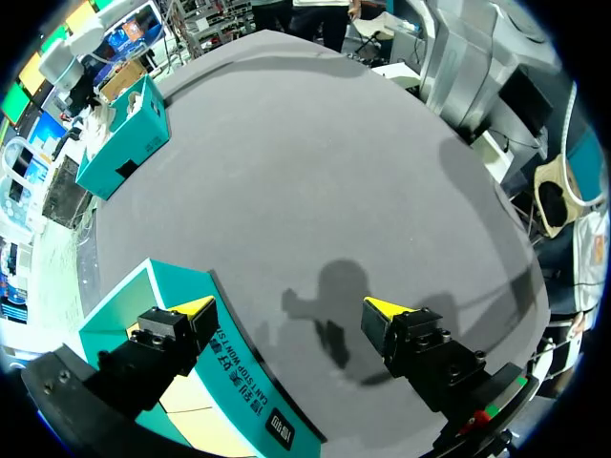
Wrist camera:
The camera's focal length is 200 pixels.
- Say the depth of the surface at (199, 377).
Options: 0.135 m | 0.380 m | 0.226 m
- 0.135 m
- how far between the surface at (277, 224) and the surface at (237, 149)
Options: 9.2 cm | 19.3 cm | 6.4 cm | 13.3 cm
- 19.3 cm
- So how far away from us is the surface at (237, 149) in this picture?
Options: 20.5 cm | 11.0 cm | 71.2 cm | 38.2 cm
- 38.2 cm
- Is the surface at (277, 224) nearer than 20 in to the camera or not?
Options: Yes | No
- Yes
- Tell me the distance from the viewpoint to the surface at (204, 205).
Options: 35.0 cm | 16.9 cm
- 35.0 cm
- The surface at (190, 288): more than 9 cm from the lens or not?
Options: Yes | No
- Yes
